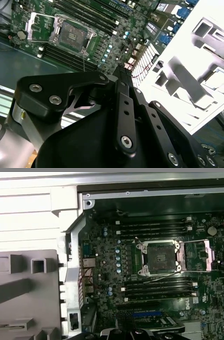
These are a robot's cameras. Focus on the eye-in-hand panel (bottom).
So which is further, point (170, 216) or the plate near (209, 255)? Point (170, 216).
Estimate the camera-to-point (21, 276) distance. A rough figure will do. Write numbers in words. Three hundred seventy-four millimetres.
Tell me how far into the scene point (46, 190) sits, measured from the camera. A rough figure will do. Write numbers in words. Three hundred eighty-three millimetres.
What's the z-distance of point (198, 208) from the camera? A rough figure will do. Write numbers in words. Three hundred twenty-nine millimetres.
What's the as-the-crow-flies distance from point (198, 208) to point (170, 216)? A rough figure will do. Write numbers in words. Fifty-six millimetres.
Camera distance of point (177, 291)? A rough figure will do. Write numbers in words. Three hundred fifty-nine millimetres.
